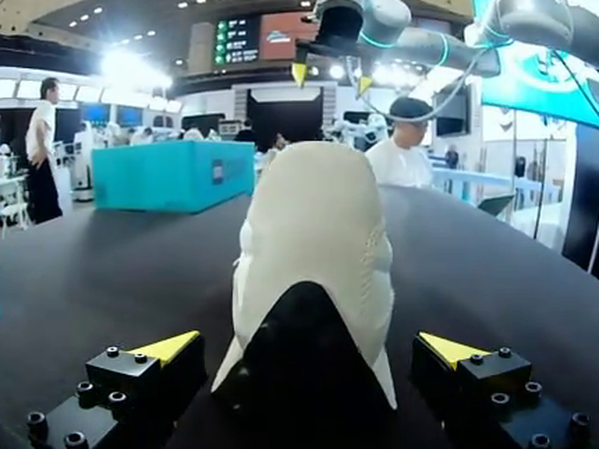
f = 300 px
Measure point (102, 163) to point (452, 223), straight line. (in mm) My estimate is 749 millimetres.
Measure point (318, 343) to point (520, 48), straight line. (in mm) My estimate is 1691 millimetres.
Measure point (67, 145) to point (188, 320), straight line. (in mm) My estimate is 6352 millimetres.
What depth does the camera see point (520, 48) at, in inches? 38.2 inches from the camera.
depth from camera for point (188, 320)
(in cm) About 20.3 centimetres.
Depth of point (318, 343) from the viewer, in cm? Point (318, 343) sits about 9.1 centimetres away.
